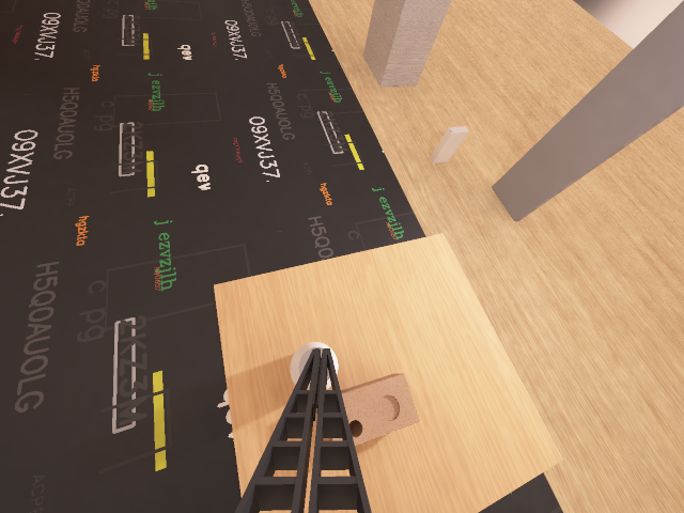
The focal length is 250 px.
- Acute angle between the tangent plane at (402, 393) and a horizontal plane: 1°
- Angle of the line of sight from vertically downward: 27°
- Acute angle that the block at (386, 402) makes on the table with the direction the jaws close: 15°
